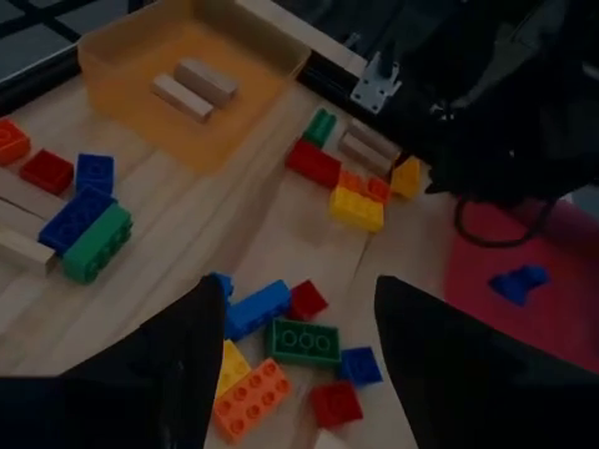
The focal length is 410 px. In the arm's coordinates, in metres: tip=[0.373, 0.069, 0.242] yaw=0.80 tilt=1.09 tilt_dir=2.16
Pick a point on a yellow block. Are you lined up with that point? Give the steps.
Yellow block: pixel (357, 211)
Where the gripper would land, going straight down: below the picture
Gap right in the picture: about 0.181 m
Gap up in the picture: about 0.265 m
Picture right, in the arm's axes = (cos(yaw), sin(yaw)) = (cos(0.80), sin(0.80)) = (0.697, 0.717)
Picture up, in the arm's axes = (-sin(yaw), cos(yaw)) = (-0.717, 0.697)
Move = gap right * picture right + gap up * picture up = 0.181 * (0.697, 0.717) + 0.265 * (-0.717, 0.697) = (-0.064, 0.314) m
New position = tip + move = (0.373, 0.069) + (-0.064, 0.314) = (0.309, 0.383) m
Length of the move = sqrt((-0.064)^2 + 0.314^2) = 0.320 m
Lined up (within 0.02 m)? 0.320 >= 0.02, so no
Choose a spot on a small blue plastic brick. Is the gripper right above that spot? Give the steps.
Small blue plastic brick: pixel (91, 201)
Where the gripper would land, going straight down: below the picture
Gap right in the picture: about -0.096 m
Gap up in the picture: about 0.190 m
Picture right, in the arm's axes = (cos(yaw), sin(yaw)) = (cos(0.80), sin(0.80)) = (0.697, 0.717)
Picture up, in the arm's axes = (-sin(yaw), cos(yaw)) = (-0.717, 0.697)
Move = gap right * picture right + gap up * picture up = -0.096 * (0.697, 0.717) + 0.190 * (-0.717, 0.697) = (-0.203, 0.064) m
New position = tip + move = (0.373, 0.069) + (-0.203, 0.064) = (0.170, 0.133) m
Length of the move = sqrt((-0.203)^2 + 0.064^2) = 0.213 m
Lined up (within 0.02 m)? 0.213 >= 0.02, so no
